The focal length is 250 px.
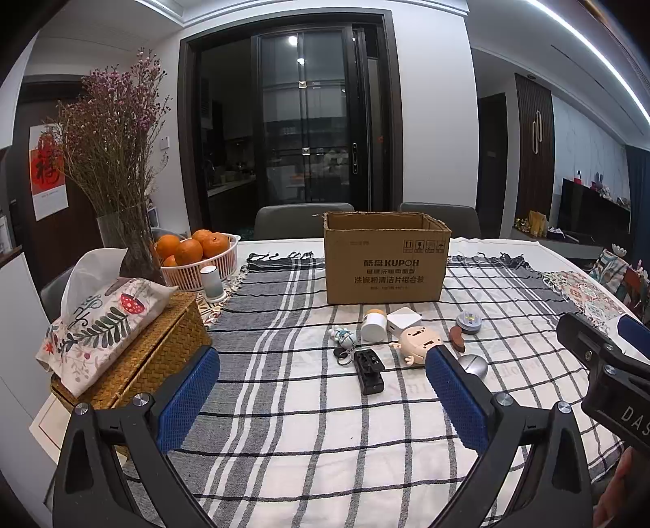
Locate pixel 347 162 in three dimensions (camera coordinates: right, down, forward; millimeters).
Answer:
(178, -790, 1598)

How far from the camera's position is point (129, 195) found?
35.2 centimetres

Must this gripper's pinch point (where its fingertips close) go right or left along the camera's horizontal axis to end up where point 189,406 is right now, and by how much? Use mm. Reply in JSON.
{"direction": "left", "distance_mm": 50}

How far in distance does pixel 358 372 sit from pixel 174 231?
195.0 centimetres

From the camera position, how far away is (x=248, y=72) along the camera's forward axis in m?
1.448

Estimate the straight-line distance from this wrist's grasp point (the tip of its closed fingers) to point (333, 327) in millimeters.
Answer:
300

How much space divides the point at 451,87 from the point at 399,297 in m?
1.681

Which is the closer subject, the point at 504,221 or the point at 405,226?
the point at 405,226

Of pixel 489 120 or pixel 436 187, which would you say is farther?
pixel 489 120

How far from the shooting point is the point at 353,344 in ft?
1.192

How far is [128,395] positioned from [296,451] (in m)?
0.195

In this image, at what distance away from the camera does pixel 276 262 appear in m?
0.690

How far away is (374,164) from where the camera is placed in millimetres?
1609

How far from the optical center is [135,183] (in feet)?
1.174

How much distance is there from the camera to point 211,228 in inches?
75.18

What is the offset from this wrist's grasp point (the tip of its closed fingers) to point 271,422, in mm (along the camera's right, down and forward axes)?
(-60, 141, 130)

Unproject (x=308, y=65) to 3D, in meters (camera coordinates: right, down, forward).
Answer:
(-0.092, -1.468, 1.274)

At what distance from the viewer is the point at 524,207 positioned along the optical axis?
2166mm

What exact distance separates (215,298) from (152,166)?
1.724 metres

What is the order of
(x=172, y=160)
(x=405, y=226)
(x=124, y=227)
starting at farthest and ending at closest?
(x=172, y=160) > (x=405, y=226) > (x=124, y=227)

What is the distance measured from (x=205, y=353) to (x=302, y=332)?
0.325 m

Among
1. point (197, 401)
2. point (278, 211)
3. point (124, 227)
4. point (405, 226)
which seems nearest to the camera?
point (197, 401)

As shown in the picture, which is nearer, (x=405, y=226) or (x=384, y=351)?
(x=384, y=351)

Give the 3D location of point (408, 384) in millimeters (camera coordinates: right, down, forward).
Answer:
(117, 146, 301)

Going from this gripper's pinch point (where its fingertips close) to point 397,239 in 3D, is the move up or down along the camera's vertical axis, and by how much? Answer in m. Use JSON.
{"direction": "up", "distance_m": 0.098}

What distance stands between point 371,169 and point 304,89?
0.751 meters

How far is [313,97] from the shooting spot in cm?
139.1
